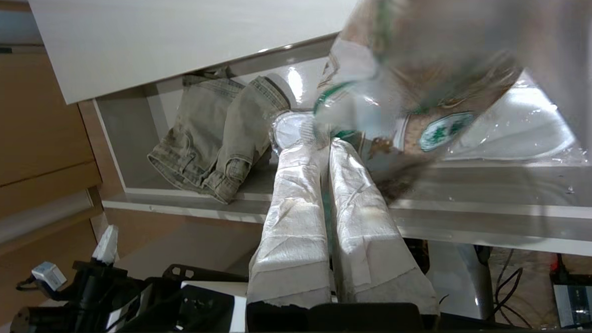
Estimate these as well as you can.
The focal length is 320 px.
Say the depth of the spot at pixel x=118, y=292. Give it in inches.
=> Roughly 25.0 inches
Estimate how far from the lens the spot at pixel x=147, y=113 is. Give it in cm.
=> Roughly 94.0 centimetres
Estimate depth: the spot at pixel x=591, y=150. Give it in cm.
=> Roughly 47.4 centimetres
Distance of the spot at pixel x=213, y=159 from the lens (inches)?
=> Roughly 31.4 inches
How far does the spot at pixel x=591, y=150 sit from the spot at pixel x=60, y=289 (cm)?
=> Roughly 89.4 centimetres
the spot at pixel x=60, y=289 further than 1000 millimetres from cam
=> No
